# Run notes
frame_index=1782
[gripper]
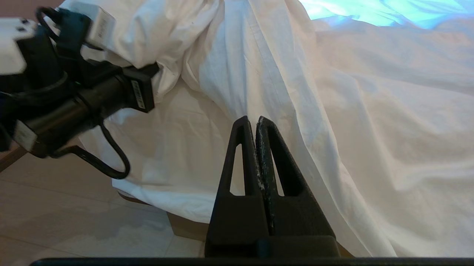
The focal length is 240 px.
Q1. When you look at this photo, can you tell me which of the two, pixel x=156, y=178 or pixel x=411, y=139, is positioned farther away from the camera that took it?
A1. Pixel x=156, y=178

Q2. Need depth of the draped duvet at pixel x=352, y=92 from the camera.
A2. 28.2cm

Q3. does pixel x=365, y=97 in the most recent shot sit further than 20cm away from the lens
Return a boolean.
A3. True

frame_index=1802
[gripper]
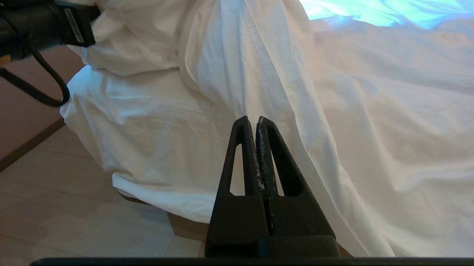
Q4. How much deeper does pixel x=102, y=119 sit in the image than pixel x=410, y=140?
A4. 21.4cm

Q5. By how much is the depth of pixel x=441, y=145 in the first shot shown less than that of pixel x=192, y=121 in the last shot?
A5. 15.5cm

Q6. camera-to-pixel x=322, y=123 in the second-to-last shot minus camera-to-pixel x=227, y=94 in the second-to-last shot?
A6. -6.1cm

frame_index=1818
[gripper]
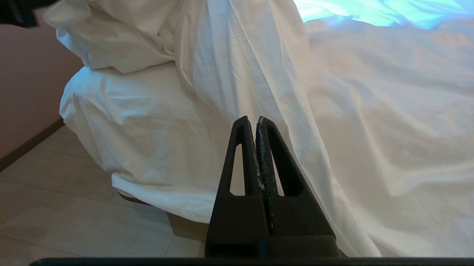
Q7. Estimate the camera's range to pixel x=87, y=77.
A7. 48.2cm

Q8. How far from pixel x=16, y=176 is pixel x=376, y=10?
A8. 144.0cm

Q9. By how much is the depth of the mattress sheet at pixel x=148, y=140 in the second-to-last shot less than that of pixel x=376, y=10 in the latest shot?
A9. 17.1cm

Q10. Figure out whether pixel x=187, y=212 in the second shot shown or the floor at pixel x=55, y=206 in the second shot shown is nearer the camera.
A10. Pixel x=187, y=212 in the second shot shown

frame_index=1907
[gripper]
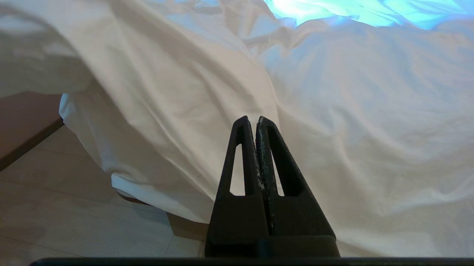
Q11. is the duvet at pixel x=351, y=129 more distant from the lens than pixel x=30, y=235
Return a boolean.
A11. False

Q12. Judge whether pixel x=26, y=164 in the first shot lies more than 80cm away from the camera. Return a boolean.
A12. True

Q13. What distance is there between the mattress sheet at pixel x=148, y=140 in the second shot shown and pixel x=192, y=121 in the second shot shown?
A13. 11.9cm

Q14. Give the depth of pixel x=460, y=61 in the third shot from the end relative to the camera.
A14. 35.5cm

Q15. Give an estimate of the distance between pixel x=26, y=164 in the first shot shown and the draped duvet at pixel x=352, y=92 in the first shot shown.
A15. 130.6cm

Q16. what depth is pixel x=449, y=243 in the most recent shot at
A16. 28.0cm

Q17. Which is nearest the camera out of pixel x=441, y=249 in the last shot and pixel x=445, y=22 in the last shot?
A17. Pixel x=441, y=249 in the last shot

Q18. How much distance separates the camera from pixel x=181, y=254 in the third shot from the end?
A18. 73.6cm

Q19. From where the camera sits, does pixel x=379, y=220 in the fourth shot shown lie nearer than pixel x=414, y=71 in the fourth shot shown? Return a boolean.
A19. True

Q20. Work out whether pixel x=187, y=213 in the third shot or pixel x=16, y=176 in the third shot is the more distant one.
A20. Pixel x=16, y=176 in the third shot

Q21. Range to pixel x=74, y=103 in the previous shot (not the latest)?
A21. 48.7cm

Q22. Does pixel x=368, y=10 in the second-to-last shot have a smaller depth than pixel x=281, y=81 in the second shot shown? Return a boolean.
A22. False

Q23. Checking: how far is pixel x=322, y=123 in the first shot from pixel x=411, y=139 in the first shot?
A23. 10.9cm

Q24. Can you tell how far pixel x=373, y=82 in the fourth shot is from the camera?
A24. 29.8cm

